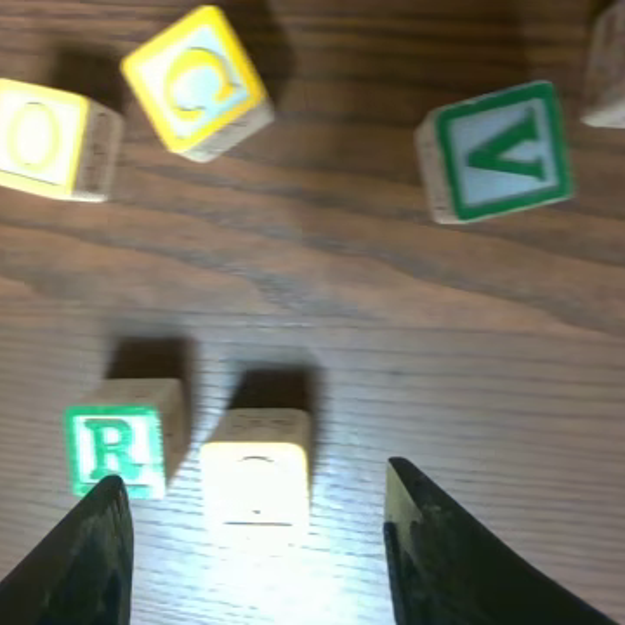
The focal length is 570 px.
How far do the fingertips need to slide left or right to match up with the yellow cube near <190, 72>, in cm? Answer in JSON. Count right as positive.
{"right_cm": -1.4}
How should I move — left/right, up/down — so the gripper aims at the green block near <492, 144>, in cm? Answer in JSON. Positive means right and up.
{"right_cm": 6.3, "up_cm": 5.0}
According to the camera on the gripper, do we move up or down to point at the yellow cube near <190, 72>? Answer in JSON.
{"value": "up"}
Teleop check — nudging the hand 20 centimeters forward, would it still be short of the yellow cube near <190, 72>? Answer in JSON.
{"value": false}
